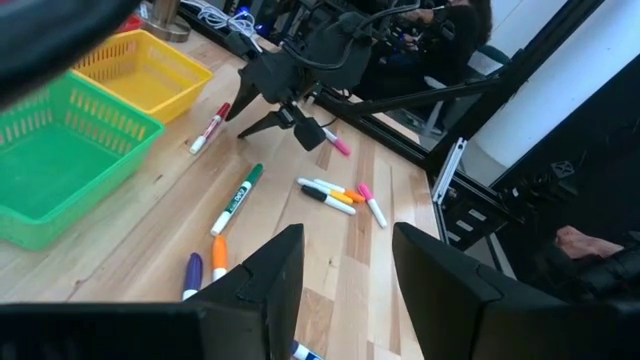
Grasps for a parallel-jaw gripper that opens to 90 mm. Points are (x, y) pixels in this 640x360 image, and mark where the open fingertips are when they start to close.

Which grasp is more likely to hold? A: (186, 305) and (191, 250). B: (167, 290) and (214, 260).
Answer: A

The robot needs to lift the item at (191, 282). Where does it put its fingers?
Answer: [[191, 236], [194, 322]]

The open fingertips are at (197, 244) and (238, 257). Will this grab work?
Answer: Yes

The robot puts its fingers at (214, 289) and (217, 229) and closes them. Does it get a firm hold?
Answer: No

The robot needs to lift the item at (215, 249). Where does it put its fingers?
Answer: [[196, 242], [238, 265]]

